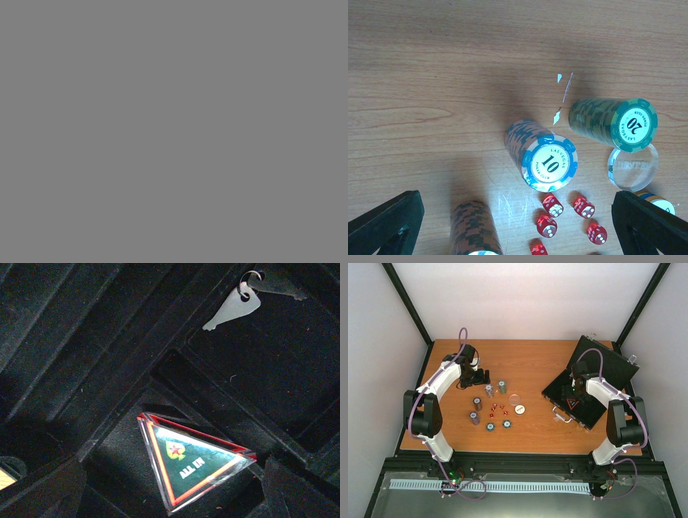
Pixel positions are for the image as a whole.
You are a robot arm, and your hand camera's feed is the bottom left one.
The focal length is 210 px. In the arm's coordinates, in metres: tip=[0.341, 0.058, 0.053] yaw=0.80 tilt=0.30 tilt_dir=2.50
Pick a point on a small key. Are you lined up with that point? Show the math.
Small key: pixel (233, 308)
Going straight down, the gripper lands at: (174, 440)
Gap right in the image ≈ 0.033 m
Gap up in the image ≈ 0.077 m
Image right, in the arm's axes = (cos(yaw), sin(yaw)) = (cos(0.80), sin(0.80)) = (0.697, 0.717)
Image up, in the arm's axes = (-sin(yaw), cos(yaw)) = (-0.717, 0.697)
Move = gap right · image right + gap up · image up = 0.033 · (0.697, 0.717) + 0.077 · (-0.717, 0.697) = (-0.032, 0.077) m
New position = tip + move = (0.341, 0.058) + (-0.032, 0.077) = (0.309, 0.135) m
Distance to move = √((-0.032)² + 0.077²) = 0.083 m
Lined up (within 0.02 m)? 0.083 ≥ 0.02, so no
